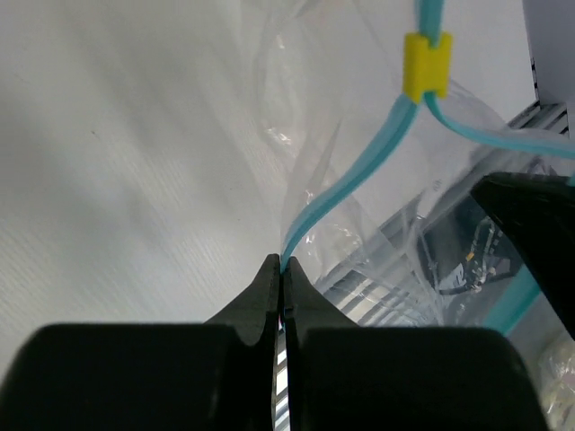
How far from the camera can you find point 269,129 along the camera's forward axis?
0.314m

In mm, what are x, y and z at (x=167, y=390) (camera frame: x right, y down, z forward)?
(-10, 15, 30)

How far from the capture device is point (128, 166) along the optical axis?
0.260 metres

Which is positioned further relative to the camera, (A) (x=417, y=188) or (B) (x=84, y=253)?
(A) (x=417, y=188)

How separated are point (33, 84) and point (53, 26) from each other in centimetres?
4.0

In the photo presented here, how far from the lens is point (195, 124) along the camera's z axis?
281mm

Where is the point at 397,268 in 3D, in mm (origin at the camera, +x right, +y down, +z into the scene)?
(132, 61, 426)

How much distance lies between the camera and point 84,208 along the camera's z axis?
249mm

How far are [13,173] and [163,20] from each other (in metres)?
0.150

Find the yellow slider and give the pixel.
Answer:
(425, 64)

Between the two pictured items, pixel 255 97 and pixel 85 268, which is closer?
pixel 85 268

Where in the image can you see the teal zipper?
[355,175]

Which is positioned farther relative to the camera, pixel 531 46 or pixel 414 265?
pixel 531 46

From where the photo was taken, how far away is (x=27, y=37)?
8.66 inches

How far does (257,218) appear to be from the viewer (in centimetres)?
32.0

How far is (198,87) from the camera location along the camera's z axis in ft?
0.910

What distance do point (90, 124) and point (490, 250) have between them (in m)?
0.476

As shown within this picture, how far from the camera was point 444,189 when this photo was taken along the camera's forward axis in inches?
17.80

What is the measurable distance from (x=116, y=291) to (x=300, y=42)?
10.42 inches
